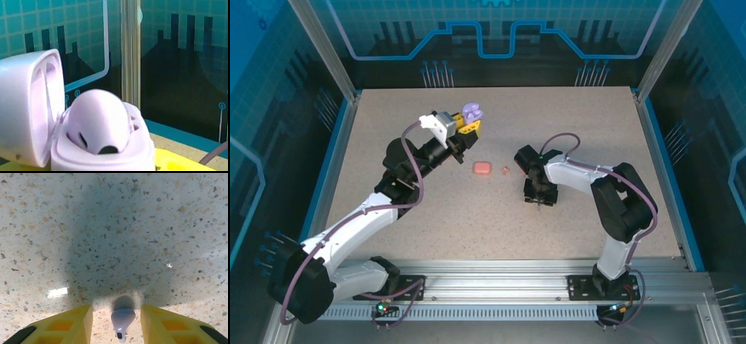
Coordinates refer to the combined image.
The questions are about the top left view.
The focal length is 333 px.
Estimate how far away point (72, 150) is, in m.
0.060
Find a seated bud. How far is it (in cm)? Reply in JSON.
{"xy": [100, 124], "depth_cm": 6.0}
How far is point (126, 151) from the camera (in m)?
0.060
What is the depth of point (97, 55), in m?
0.833
